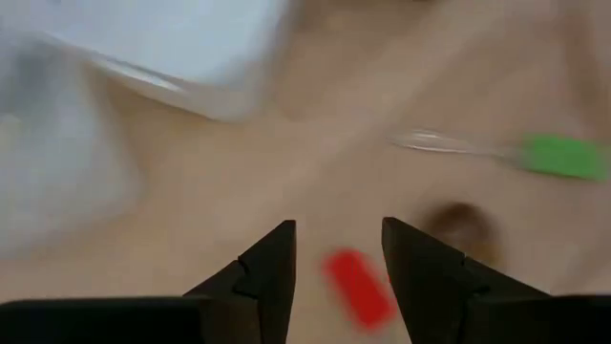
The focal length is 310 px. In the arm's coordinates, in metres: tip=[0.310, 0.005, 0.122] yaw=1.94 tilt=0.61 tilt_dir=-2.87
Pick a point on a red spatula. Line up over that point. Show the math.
Red spatula: pixel (355, 287)
Spot straight below the gripper: (310, 244)
Error right in the image ≈ 0.033 m
Error up in the image ≈ -0.031 m
Image right, in the arm's axes = (cos(yaw), sin(yaw)) = (cos(1.94), sin(1.94)) = (-0.361, 0.933)
Image up, in the arm's axes = (-sin(yaw), cos(yaw)) = (-0.933, -0.361)
Move = error right · image right + error up · image up = 0.033 · (-0.361, 0.933) + (-0.031) · (-0.933, -0.361) = (0.017, 0.042) m
Goal = tip + move = (0.310, 0.005) + (0.017, 0.042) = (0.327, 0.047) m
Length of the move = √(0.017² + 0.042²) = 0.045 m
Already lined up (within 0.02 m)? 0.045 ≥ 0.02, so no
